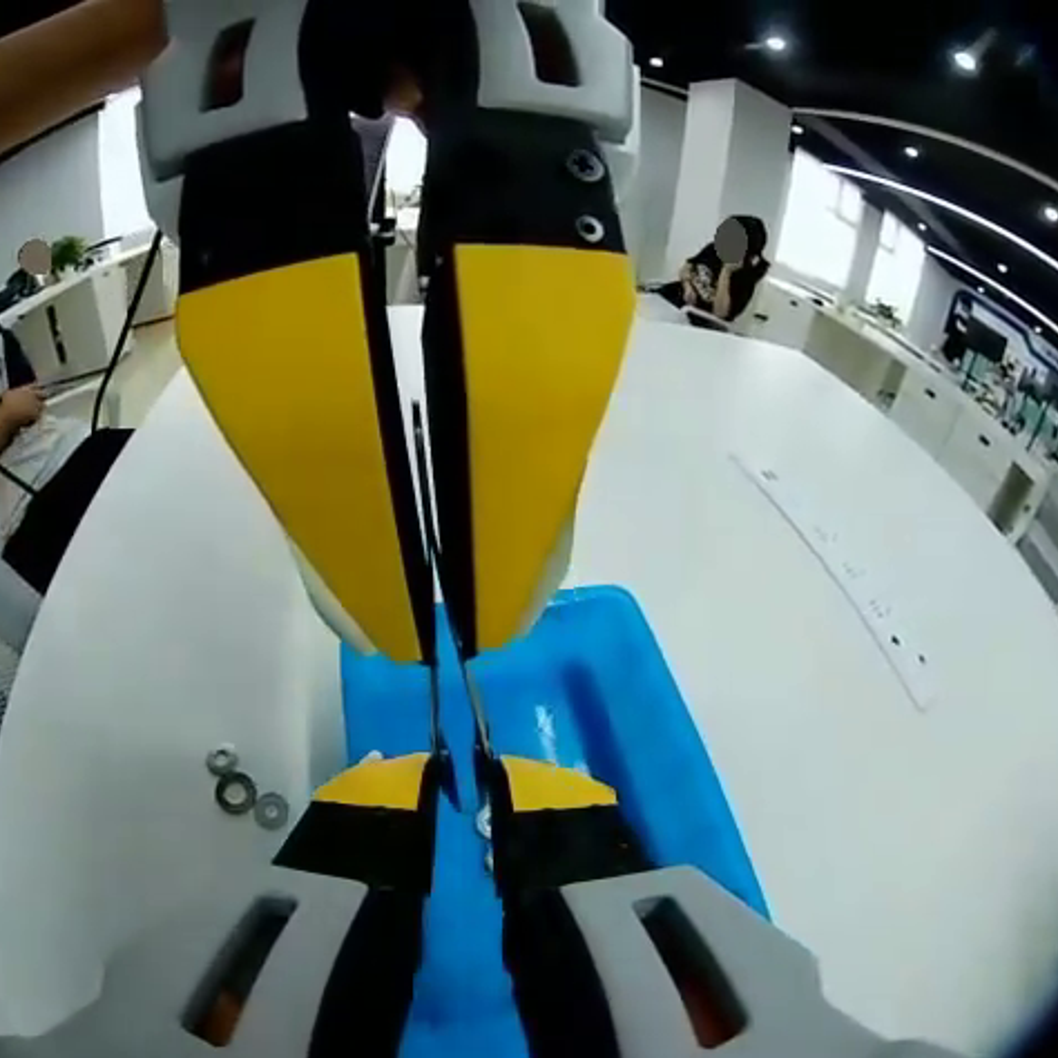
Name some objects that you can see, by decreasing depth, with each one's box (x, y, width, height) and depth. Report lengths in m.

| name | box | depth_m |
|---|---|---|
| white cabinet | [123, 239, 56, 87] | 2.859 |
| white cabinet | [737, 279, 82, 71] | 2.383 |
| metal washer | [205, 743, 34, 34] | 0.174 |
| metal washer | [254, 792, 36, 38] | 0.162 |

